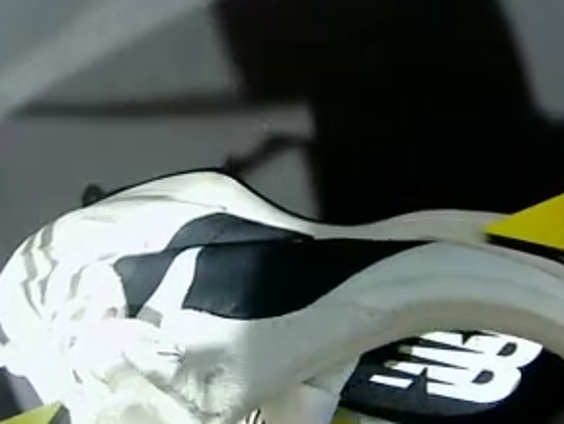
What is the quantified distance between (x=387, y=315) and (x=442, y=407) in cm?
6.9

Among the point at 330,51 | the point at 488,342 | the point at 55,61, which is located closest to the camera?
the point at 488,342

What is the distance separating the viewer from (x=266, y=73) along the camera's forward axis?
0.175 meters

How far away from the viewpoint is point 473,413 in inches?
4.79

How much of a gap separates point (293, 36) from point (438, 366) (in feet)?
0.459

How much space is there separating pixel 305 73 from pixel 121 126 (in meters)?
0.099

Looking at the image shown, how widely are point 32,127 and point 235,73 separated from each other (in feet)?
0.461

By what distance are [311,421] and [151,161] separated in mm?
156

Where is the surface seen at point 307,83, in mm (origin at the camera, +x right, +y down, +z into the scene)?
(12, -54, 170)

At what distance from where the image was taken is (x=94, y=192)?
0.212m

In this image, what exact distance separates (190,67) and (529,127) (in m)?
0.153

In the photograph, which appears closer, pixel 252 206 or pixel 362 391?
pixel 362 391

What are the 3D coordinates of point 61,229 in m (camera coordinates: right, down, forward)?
(-0.096, 0.006, 0.163)

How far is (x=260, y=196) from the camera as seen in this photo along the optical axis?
0.587 feet

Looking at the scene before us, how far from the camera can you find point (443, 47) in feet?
0.496

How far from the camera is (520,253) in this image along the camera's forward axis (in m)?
0.112

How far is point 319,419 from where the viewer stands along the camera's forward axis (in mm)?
79

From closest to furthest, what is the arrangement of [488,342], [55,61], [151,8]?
[488,342] → [151,8] → [55,61]

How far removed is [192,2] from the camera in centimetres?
17.9

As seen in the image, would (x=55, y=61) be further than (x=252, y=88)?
Yes

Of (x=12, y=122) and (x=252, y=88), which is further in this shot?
(x=12, y=122)

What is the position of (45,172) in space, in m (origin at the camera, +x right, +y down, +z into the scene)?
(-0.142, -0.027, 0.223)

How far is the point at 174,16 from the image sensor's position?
183 mm
